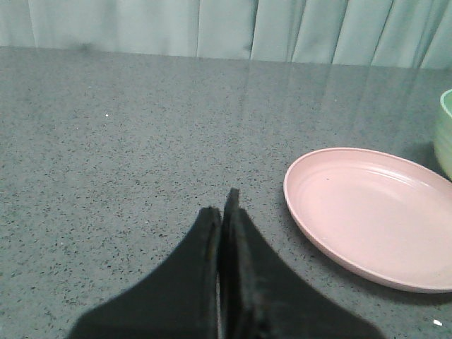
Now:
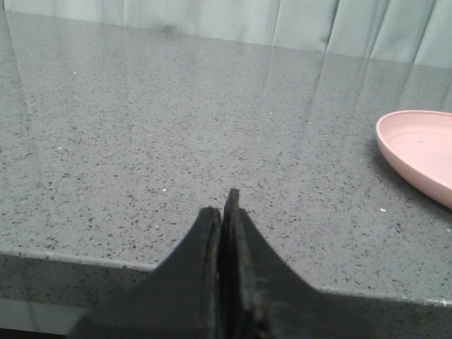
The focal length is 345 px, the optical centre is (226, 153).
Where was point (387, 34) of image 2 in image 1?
[306, 38]
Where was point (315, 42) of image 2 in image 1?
[239, 50]
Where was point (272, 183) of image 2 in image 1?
hidden
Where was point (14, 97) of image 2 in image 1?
out of view
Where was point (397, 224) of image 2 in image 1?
hidden
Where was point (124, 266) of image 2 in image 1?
out of view
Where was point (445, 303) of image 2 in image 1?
out of view
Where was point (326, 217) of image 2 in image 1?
hidden
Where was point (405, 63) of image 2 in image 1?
[324, 64]
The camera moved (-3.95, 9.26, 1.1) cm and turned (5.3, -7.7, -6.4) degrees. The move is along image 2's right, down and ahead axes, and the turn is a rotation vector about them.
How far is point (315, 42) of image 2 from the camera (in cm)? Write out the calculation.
Same point in image 1: (239, 50)
Lens distortion: small
With the camera's turn undone = (239, 50) rotated by (-5.3, 7.7, 6.4) degrees = (295, 87)
Disparity in y = 87 - 42 = 45 px
Pixels from centre = 87 - 153 = -66 px
Depth = (focal length * move down - pixels from centre * move ahead) / disparity = (345 * 9.26 - (-66) * 1.1) / 45 = (3194.7 - (-72.6)) / 45 = 3267.3 / 45 = 72.6 cm
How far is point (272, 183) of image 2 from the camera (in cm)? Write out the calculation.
Same point in image 1: hidden, so can't triangulate
Depth by eye ~ 27.0 cm
